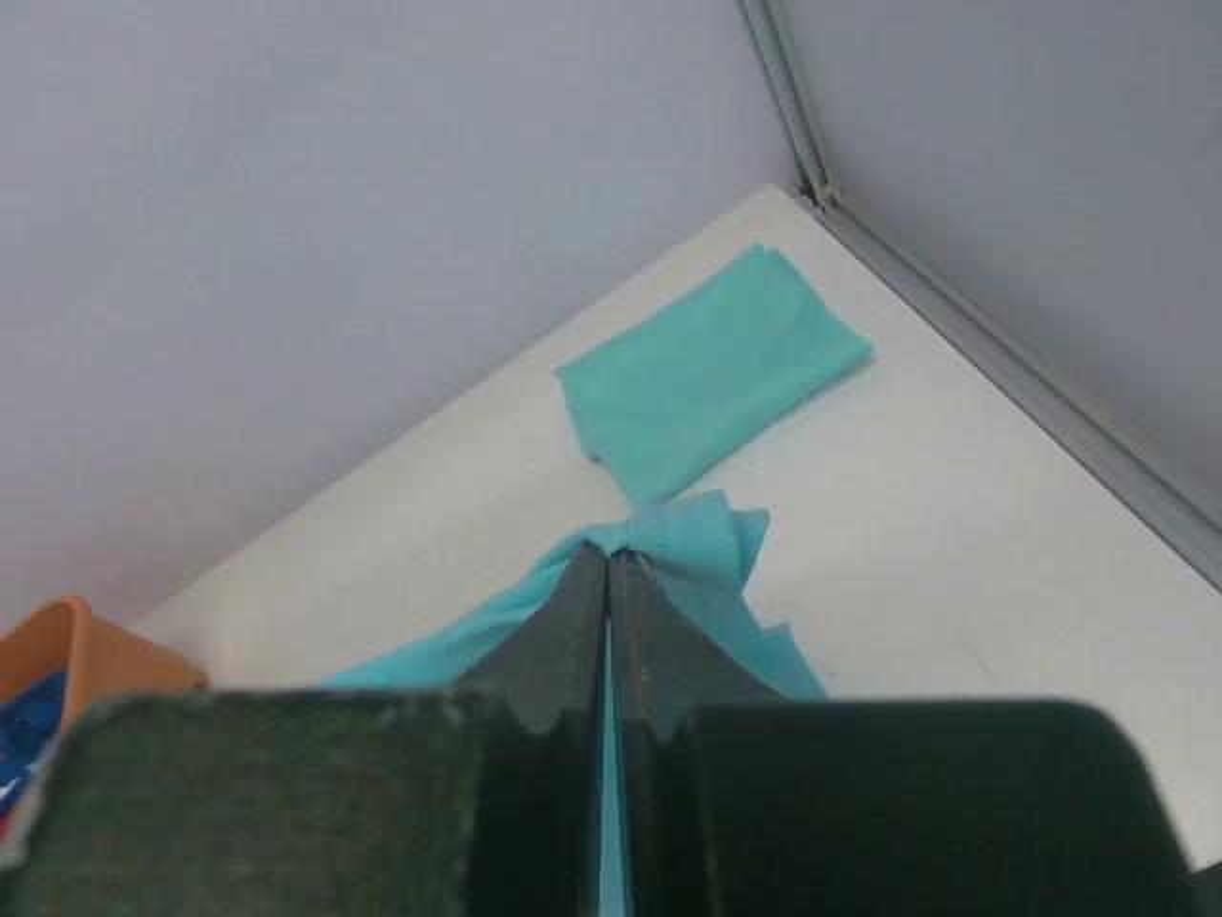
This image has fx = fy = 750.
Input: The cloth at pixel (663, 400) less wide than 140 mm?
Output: no
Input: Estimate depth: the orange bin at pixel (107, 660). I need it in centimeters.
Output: About 72.7 cm.
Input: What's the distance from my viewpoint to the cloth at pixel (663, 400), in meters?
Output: Estimated at 0.764 m.
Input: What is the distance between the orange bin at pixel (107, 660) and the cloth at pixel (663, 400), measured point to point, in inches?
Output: About 23.9 in.
